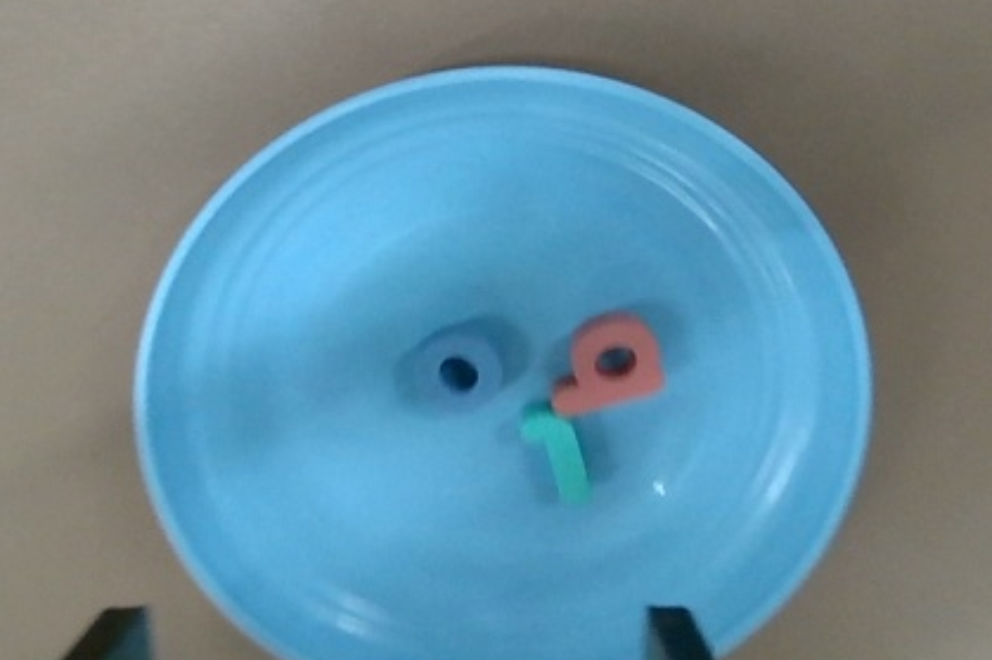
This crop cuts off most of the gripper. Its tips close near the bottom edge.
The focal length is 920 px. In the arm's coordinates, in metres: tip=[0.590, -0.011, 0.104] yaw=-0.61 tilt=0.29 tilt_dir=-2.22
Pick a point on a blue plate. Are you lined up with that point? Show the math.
Blue plate: at (351, 495)
Where the gripper would land: (423, 372)
Error right in the picture ≈ -0.023 m
Error up in the picture ≈ -0.040 m
Picture right, in the arm's axes = (cos(yaw), sin(yaw)) = (cos(-0.61), sin(-0.61)) = (0.820, -0.573)
Picture up, in the arm's axes = (-sin(yaw), cos(yaw)) = (0.573, 0.820)
Move = error right * picture right + error up * picture up = -0.023 * (0.820, -0.573) + (-0.040) * (0.573, 0.820) = (-0.042, -0.020) m
Target = tip + move = (0.590, -0.011) + (-0.042, -0.020) = (0.548, -0.031) m
Distance to move = sqrt((-0.042)^2 + (-0.020)^2) = 0.047 m
Lined up (within 0.02 m)? 0.047 >= 0.02, so no
